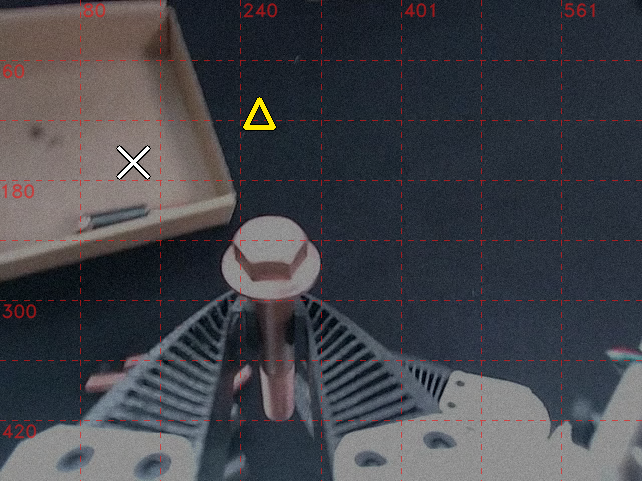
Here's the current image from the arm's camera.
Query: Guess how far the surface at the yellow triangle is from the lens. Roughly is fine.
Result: Depth: 35 cm.
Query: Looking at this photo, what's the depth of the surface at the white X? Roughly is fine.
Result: It's roughly 30 cm from the lens.
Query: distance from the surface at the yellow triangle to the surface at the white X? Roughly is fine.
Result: Somewhere around 10 cm.
